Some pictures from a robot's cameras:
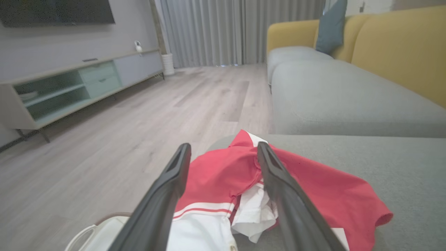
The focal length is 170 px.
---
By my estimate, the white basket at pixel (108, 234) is 52.3 cm from the camera.
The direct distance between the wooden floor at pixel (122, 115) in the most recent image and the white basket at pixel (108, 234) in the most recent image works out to 141.4 cm.
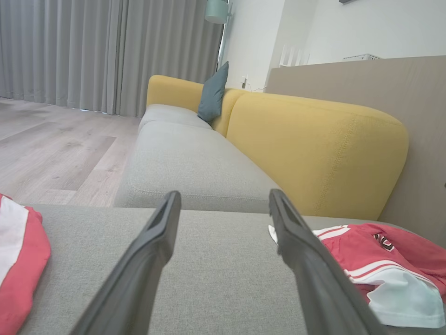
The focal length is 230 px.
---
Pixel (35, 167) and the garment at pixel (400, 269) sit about 170.1 cm from each other.
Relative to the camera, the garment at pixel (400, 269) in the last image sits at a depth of 30.7 cm.
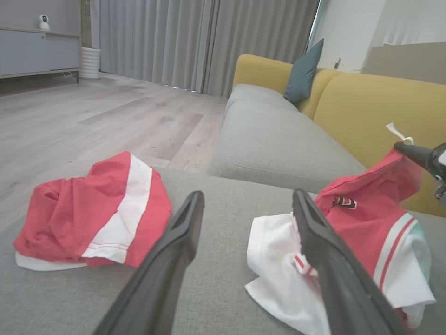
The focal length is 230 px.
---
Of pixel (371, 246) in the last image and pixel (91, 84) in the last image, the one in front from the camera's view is pixel (371, 246) in the last image.
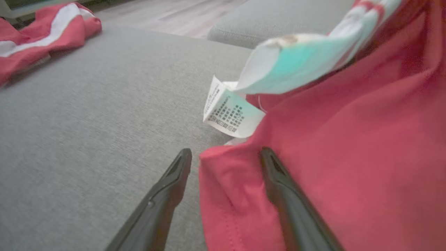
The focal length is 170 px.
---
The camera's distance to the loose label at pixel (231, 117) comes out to 10.8 cm.
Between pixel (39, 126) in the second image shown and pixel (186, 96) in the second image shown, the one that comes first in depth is pixel (39, 126) in the second image shown.
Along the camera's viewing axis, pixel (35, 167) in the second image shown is 131.5 cm out.
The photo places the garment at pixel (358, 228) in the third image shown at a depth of 23.8 cm.
